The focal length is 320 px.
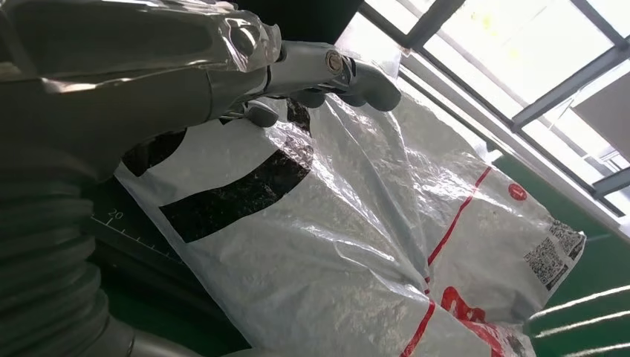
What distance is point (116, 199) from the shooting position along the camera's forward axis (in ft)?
0.585

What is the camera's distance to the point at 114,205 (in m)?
0.178
